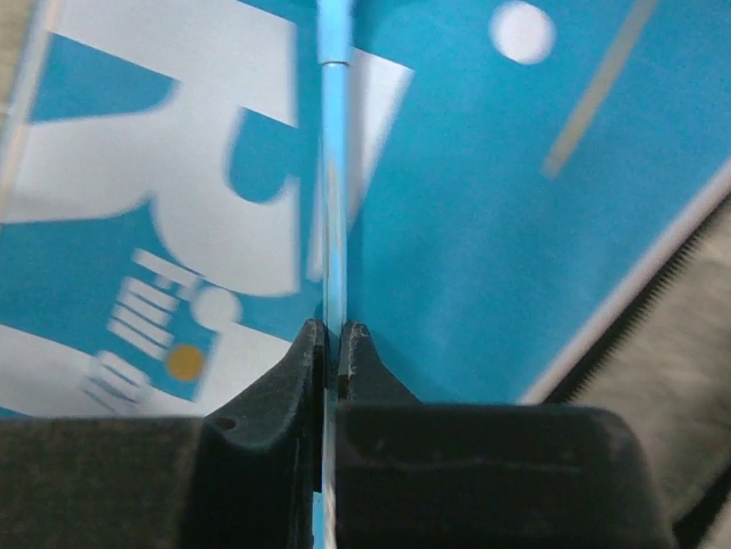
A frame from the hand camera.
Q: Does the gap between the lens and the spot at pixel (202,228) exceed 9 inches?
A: Nope
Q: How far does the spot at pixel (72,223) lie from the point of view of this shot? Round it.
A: 6 inches
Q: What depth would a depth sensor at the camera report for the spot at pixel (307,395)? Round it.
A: 4 inches
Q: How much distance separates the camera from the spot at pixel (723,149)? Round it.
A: 5 inches
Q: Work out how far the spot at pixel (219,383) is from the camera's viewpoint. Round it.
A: 6 inches
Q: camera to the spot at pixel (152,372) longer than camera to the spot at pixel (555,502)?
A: Yep
